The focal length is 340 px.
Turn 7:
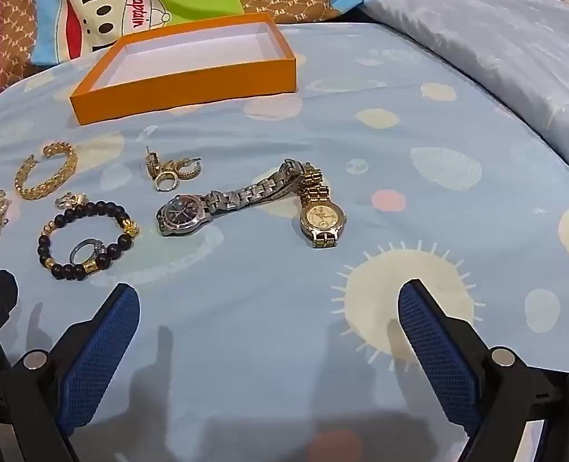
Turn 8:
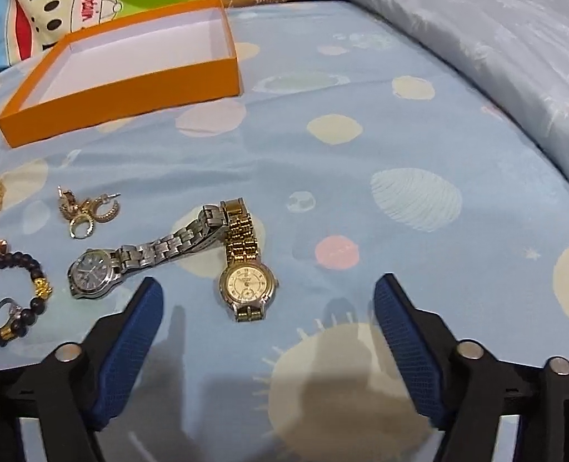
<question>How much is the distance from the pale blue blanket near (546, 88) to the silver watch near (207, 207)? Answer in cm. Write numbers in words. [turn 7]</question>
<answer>Thirty-one centimetres</answer>
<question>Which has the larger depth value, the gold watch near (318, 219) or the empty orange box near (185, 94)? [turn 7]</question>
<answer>The empty orange box</answer>
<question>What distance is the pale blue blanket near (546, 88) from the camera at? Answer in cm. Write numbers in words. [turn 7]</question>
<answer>Twenty-three centimetres</answer>
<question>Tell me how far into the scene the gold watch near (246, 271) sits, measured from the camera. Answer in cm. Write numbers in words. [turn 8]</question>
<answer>Fourteen centimetres</answer>
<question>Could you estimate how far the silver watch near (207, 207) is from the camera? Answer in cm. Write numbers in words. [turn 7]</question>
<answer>Nineteen centimetres</answer>
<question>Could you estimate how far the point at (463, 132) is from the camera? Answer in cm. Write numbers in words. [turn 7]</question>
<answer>Twenty-four centimetres</answer>
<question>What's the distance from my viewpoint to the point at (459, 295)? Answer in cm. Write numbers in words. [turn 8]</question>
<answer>Fourteen centimetres</answer>
